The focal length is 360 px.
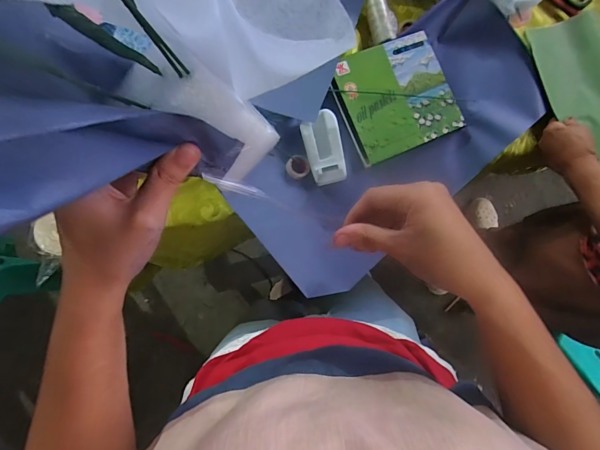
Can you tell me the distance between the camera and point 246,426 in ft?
0.704

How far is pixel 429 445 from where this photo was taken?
0.657 ft

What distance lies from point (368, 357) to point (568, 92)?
57.6cm

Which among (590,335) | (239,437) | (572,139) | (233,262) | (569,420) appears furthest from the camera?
(233,262)

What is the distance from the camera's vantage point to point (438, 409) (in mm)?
232

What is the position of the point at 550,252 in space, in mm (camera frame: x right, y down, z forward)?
(442, 49, 606)

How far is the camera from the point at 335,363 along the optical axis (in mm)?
311

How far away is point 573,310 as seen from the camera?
58.1cm

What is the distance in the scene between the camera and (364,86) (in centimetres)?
54.4

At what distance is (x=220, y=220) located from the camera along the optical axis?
0.548 metres

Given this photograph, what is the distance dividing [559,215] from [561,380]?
69.4 cm

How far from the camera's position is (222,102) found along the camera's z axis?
0.714 ft

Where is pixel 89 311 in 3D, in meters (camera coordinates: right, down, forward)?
(-0.128, 0.053, 0.232)

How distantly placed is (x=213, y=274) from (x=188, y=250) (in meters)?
0.650

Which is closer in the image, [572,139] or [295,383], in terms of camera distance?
[295,383]

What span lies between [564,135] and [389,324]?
1.297 feet

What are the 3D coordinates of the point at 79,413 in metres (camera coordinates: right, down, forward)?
(-0.146, 0.126, 0.252)

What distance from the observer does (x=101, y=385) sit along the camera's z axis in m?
0.254

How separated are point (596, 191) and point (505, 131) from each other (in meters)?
0.165

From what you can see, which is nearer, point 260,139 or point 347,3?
point 260,139

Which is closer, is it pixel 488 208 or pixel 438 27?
pixel 438 27

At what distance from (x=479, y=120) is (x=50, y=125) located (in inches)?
23.12

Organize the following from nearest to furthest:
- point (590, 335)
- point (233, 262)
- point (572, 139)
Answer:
point (572, 139) < point (590, 335) < point (233, 262)
